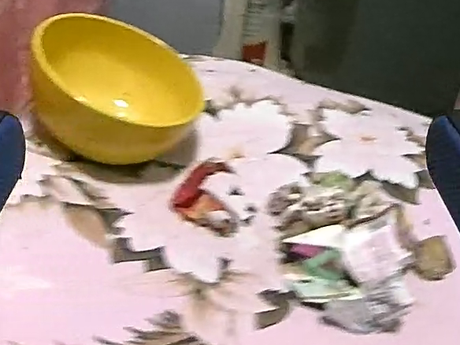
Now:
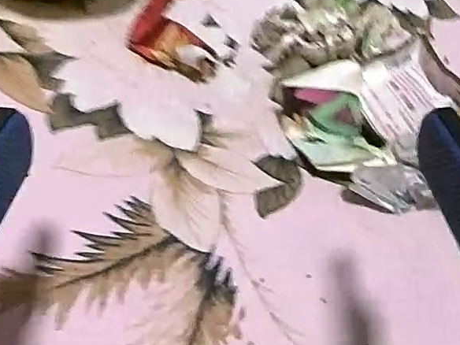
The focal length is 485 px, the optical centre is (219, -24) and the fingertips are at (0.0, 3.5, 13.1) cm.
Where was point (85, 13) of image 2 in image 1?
[139, 180]
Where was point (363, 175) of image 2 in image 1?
[338, 306]
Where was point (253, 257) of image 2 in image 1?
out of view
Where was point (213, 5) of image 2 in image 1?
[238, 180]
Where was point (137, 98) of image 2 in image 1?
[176, 244]
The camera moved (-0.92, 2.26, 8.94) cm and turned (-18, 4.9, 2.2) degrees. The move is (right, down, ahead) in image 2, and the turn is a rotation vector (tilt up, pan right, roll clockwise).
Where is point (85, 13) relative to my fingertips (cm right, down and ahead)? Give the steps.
Match in image 1: (139, 180)
Lens distortion: too large to triangulate
Depth by eye ~ 26.1 cm
Right of the camera ~ -7.4 cm
Down from the camera ~ 2.0 cm
Offset = (right, down, depth) - fingertips = (-7.4, 2.0, 26.1) - (0.0, 3.5, 13.1) = (-7.4, -1.5, 13.0) cm
Would the fingertips close on that exact spot? no
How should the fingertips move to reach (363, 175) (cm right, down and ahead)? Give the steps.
Match in image 1: (338, 306)
Lens distortion: too large to triangulate
Depth by eye ~ 18.8 cm
Right of the camera ~ 6.1 cm
Down from the camera ~ 8.5 cm
Offset = (right, down, depth) - fingertips = (6.1, 8.5, 18.8) - (0.0, 3.5, 13.1) = (6.1, 5.0, 5.7) cm
Would the fingertips close on that exact spot? no
